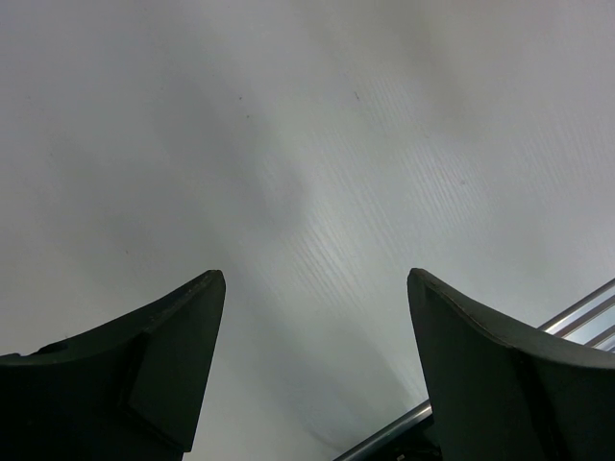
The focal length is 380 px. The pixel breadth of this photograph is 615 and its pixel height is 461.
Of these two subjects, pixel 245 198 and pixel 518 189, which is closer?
pixel 245 198

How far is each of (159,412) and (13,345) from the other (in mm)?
276

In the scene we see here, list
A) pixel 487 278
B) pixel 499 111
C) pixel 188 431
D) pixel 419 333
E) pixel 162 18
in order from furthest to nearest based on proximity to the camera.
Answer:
pixel 487 278 → pixel 499 111 → pixel 162 18 → pixel 419 333 → pixel 188 431

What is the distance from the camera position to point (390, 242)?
1.044ft

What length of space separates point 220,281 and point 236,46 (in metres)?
0.200

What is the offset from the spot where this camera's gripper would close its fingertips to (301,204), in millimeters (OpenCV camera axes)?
(-10, -41, 151)

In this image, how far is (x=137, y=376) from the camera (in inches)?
3.12

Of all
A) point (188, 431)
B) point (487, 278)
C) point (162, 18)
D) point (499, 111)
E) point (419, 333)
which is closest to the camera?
point (188, 431)

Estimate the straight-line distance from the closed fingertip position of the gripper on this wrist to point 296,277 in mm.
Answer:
163

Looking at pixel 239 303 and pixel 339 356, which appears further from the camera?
pixel 339 356

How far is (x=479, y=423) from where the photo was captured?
8.2cm

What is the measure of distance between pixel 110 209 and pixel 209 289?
0.191 m

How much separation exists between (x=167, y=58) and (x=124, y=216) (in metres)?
0.120

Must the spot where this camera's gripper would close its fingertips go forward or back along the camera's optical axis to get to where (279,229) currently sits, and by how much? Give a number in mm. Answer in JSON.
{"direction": "forward", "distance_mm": 152}

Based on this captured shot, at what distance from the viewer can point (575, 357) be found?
0.203 ft

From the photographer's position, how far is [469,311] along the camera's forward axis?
0.096 m

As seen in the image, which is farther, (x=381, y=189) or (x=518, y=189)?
(x=518, y=189)

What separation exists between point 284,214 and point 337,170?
5.5 centimetres

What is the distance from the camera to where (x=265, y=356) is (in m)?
0.319

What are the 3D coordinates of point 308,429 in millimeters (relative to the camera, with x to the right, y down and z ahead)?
(-3, 180, 339)

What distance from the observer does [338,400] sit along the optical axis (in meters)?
0.338

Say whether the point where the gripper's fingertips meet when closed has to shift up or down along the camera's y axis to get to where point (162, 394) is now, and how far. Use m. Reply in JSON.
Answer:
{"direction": "down", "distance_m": 0.021}

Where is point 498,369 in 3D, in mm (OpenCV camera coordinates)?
(37, 27, 73)

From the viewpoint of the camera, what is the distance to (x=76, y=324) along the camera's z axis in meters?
0.289

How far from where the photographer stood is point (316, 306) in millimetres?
318

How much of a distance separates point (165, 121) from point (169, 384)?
0.739ft

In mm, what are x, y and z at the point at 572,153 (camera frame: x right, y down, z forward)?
(232, -70, 331)
